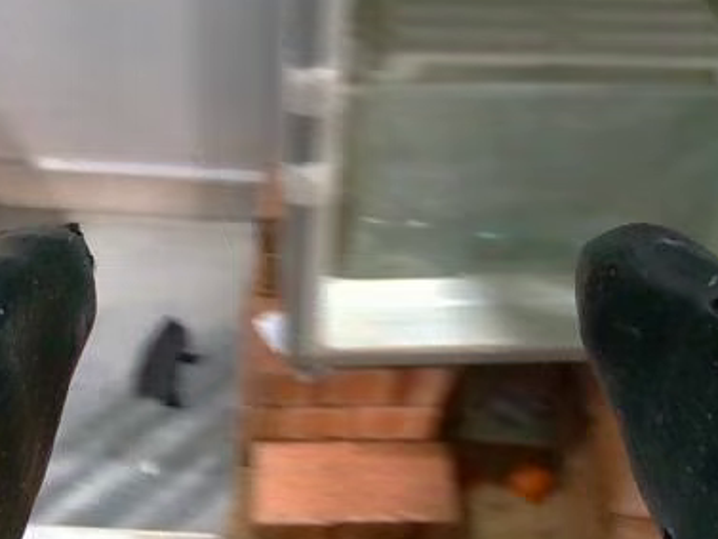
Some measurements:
distance camera to point column 701, row 355 (mm) = 79
point column 408, row 341 z-depth (mm) = 720
lens-to-point column 136, row 399 distance (mm) = 915
viewer distance to point column 39, row 471 (mm) = 84
point column 598, row 357 camera range (mm) = 101
